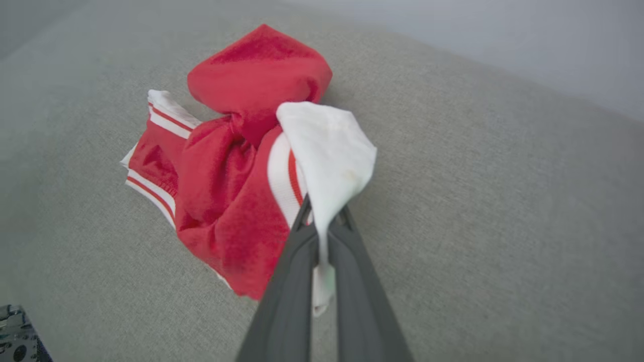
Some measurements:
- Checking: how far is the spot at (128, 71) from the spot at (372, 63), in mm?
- Around 315 millimeters
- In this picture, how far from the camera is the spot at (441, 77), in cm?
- Around 27.2 centimeters
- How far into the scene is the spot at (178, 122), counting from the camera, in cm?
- Around 21.5 centimeters
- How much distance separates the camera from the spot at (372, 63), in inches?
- Around 11.3 inches
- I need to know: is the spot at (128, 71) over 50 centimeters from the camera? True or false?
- False
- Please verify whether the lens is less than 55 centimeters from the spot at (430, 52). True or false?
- True
